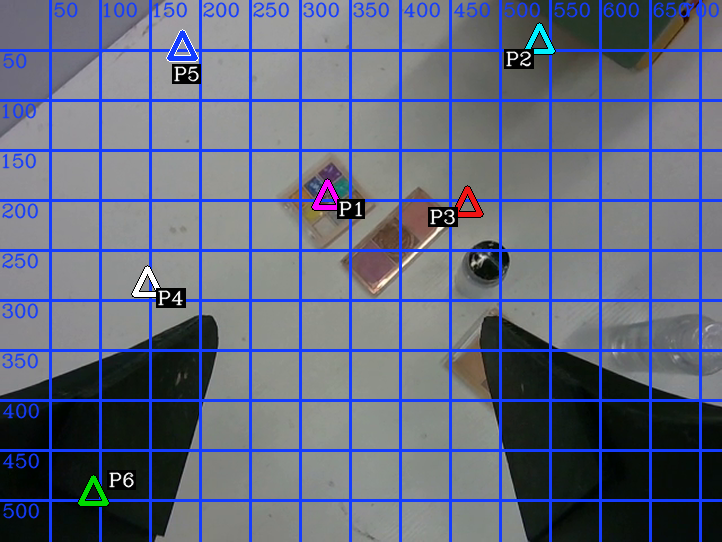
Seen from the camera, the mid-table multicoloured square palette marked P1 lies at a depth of 43 cm.
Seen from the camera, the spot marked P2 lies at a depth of 45 cm.
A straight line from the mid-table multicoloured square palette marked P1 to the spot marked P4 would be 20 cm long.
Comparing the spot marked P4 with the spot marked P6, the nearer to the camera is the spot marked P6.
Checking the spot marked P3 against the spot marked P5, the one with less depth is the spot marked P3.
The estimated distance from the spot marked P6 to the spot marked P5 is 53 cm.
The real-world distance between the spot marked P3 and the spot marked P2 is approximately 19 cm.
